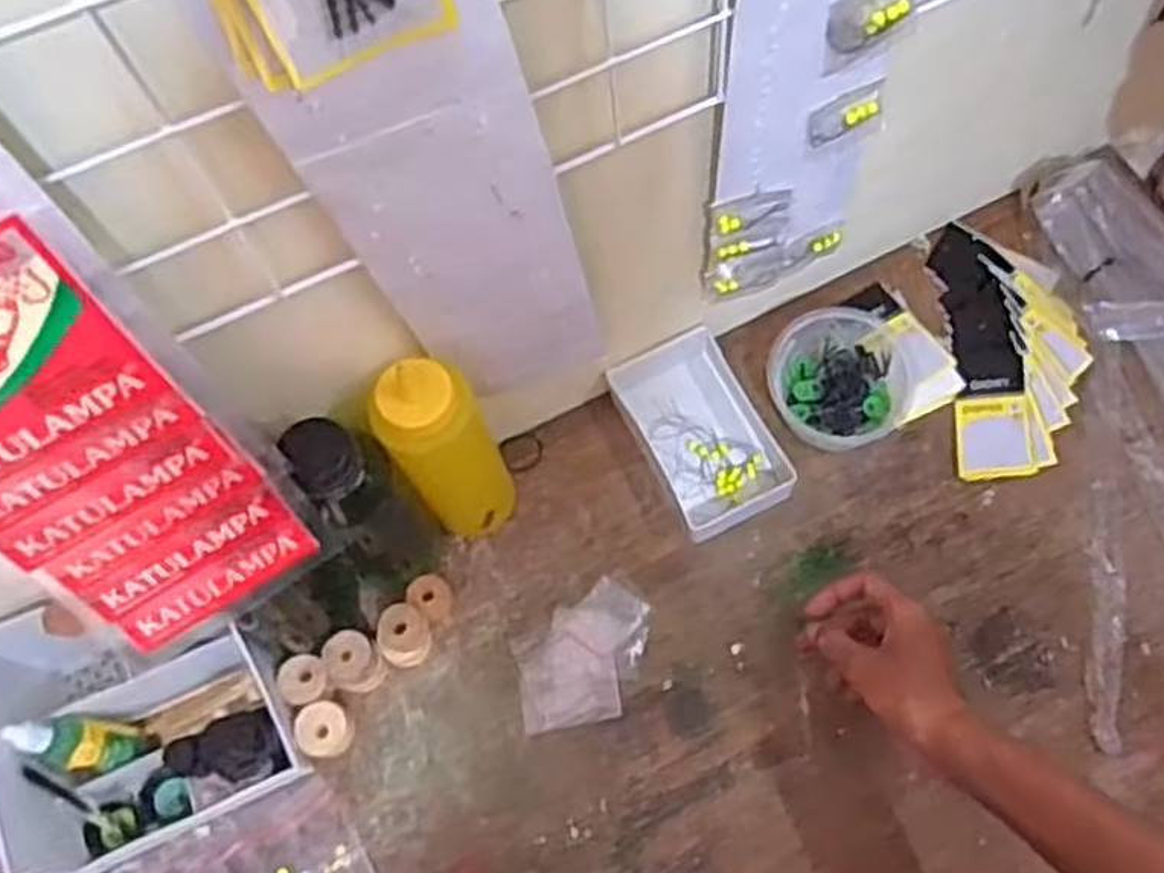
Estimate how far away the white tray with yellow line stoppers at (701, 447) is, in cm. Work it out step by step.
Edge pixels: (655, 348), (752, 518)
True span ~ 14.3 cm
Apparent span = sqrt((752 - 655)**2 + (518 - 348)**2) = 196 px
Focal length ~ 1030 px
Distance from the camera = focal length * true span / apparent span = 1030 * 14.3 / 196 = 75.1 cm
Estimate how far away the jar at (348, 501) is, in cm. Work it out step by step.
Edge pixels: (304, 418), (415, 578)
True span ~ 12.0 cm
Apparent span = sqrt((415 - 304)**2 + (578 - 418)**2) = 195 px
Distance from the camera = focal length * true span / apparent span = 1030 * 12.0 / 195 = 63.4 cm
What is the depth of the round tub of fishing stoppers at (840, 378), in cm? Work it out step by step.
Edge pixels: (832, 307), (832, 452)
True span ~ 10.6 cm
Apparent span = 452 - 307 = 145 px
Distance from the camera = focal length * true span / apparent span = 1030 * 10.6 / 145 = 75.3 cm
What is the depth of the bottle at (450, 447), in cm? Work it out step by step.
Edge pixels: (397, 360), (485, 536)
True span ~ 12.4 cm
Apparent span = sqrt((485 - 397)**2 + (536 - 360)**2) = 197 px
Distance from the camera = focal length * true span / apparent span = 1030 * 12.4 / 197 = 64.8 cm
